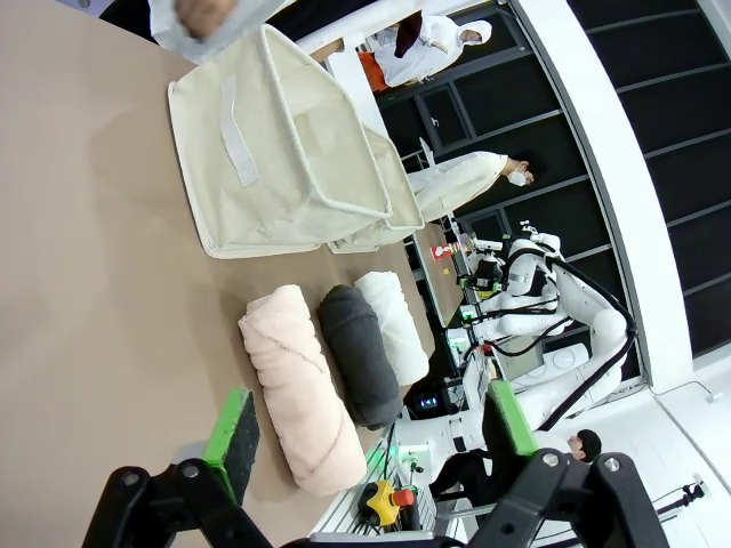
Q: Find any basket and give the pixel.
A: (275, 150)
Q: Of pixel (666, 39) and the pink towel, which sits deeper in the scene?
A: pixel (666, 39)
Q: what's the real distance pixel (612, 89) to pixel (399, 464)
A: 448.2 cm
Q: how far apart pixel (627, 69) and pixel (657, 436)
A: 384.2 cm
